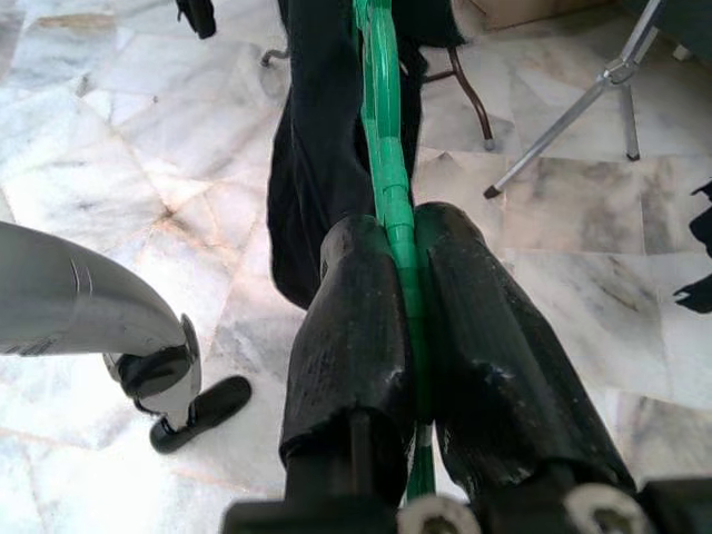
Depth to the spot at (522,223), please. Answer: 105.1 cm.
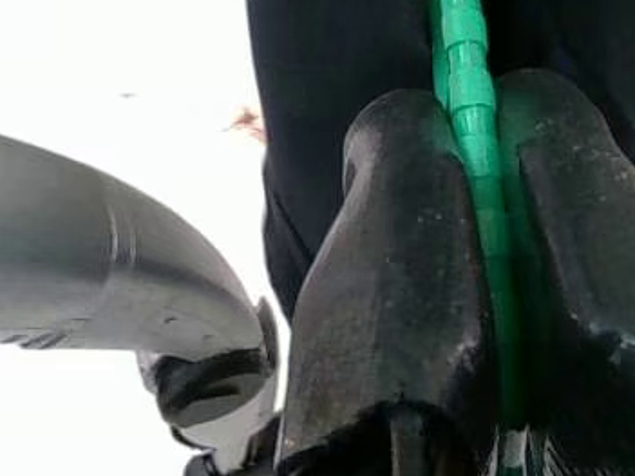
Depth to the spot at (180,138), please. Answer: 114.0 cm.
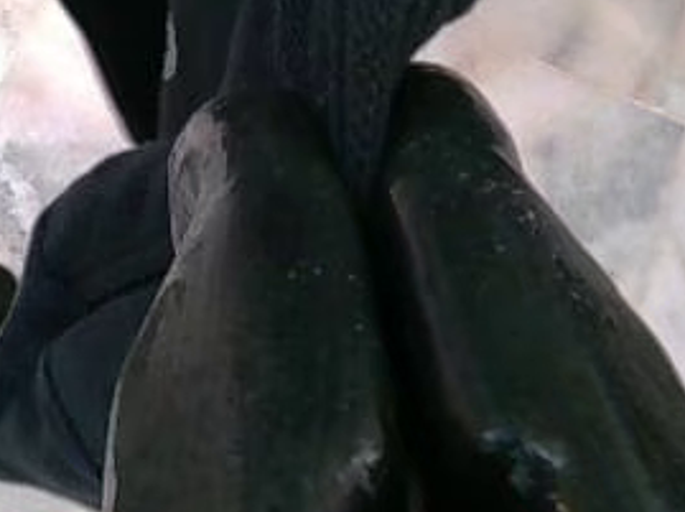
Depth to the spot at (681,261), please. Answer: 92.3 cm.
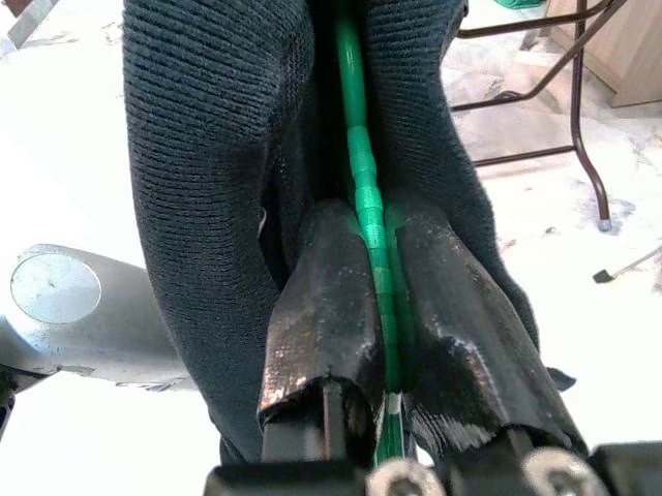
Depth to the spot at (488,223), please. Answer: 8.4 cm.
